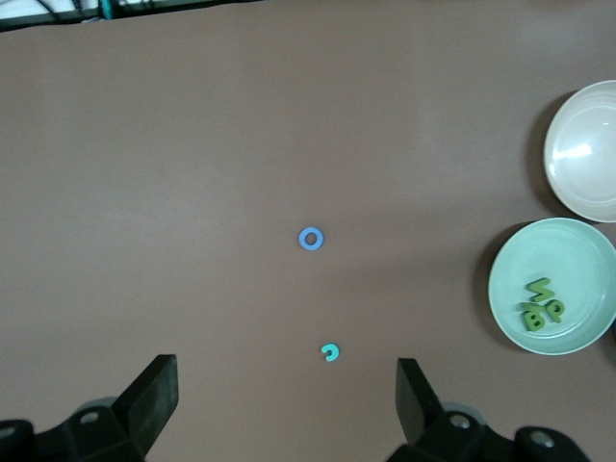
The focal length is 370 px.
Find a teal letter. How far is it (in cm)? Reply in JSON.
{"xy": [330, 353], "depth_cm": 54.1}
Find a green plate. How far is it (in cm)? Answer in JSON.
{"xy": [577, 261], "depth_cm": 54.7}
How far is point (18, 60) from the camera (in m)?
0.505
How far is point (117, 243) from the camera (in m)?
0.524
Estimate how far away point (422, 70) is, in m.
0.529
